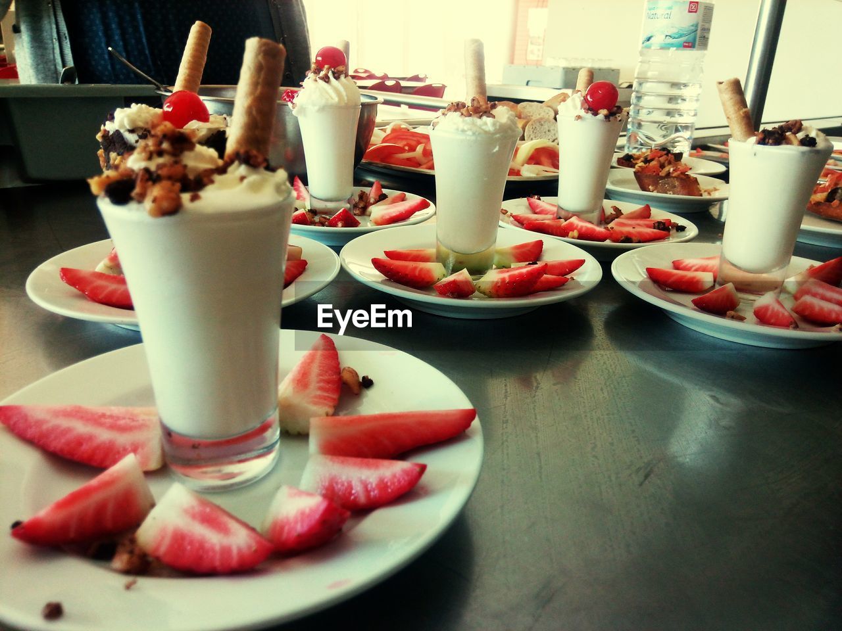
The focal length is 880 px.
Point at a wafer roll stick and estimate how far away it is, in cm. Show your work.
Position in the image: (256, 98)
Edge pixels: (244, 152), (268, 39)
Size in the image = √((268 − 244)² + (152 − 39)²) = 116 px
Actual size ≈ 3.8 cm
Depth = focal length × actual size / size in the image = 880 × 3.8 / 116 = 28.8 cm
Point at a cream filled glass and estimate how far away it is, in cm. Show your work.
Position in the image: (470, 182)
Edge pixels: (463, 267), (478, 106)
Size in the image = √((478 − 463)² + (267 − 106)²) = 162 px
Actual size ≈ 9.2 cm
Depth = focal length × actual size / size in the image = 880 × 9.2 / 162 = 50.0 cm
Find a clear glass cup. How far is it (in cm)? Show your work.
Position in the image: (209, 331)
Edge pixels: (194, 213), (229, 486)
Size in the image = √((229 − 194)² + (486 − 213)²) = 275 px
Actual size ≈ 9.6 cm
Depth = focal length × actual size / size in the image = 880 × 9.6 / 275 = 30.7 cm
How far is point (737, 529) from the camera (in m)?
0.315
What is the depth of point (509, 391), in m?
0.401
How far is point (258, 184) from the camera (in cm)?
29.0
